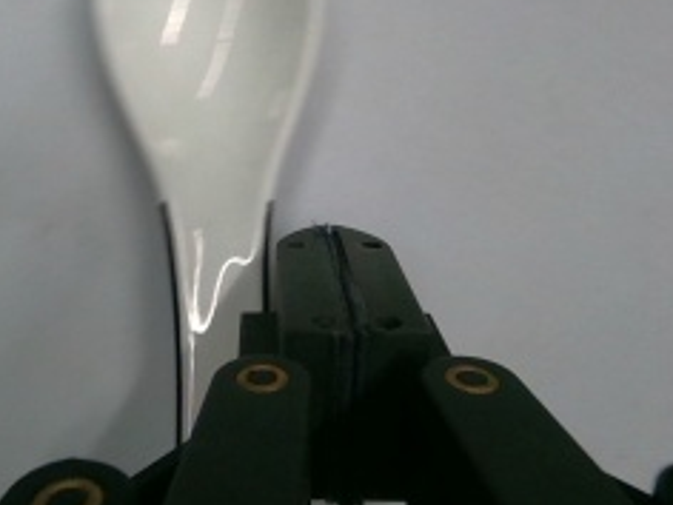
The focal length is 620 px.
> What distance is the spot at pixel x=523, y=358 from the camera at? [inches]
~4.8 inches
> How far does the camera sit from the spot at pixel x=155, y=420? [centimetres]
~10.2 centimetres
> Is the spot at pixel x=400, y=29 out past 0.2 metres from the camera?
no
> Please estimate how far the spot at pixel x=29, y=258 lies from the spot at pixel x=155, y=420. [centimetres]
~3.7 centimetres
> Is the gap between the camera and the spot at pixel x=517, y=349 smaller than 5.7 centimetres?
no
